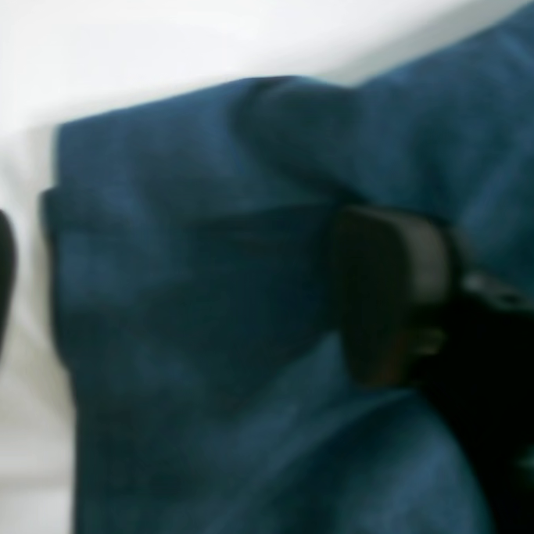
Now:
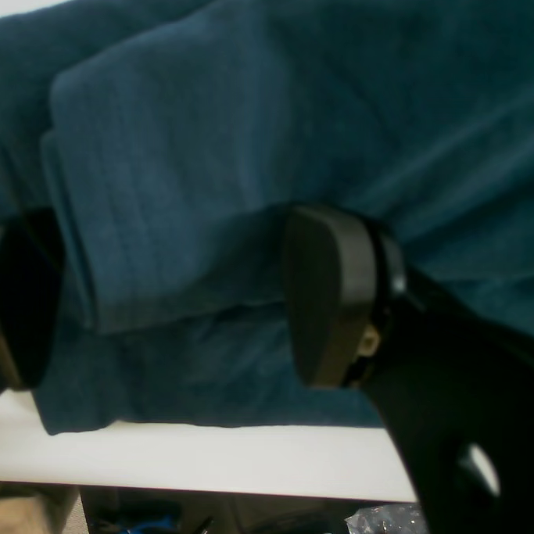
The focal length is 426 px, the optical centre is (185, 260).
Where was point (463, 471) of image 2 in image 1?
on the gripper
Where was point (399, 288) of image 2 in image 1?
on the gripper
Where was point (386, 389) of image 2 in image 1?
on the gripper
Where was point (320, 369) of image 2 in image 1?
on the gripper
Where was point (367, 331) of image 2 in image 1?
on the gripper
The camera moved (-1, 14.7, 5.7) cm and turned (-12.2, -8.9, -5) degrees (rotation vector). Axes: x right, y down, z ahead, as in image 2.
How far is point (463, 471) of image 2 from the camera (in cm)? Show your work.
In image 1: it moves with the camera, so can't triangulate
Depth ≈ 6.7 cm
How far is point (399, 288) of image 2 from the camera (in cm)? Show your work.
In image 1: it moves with the camera, so can't triangulate
Depth ≈ 7.5 cm
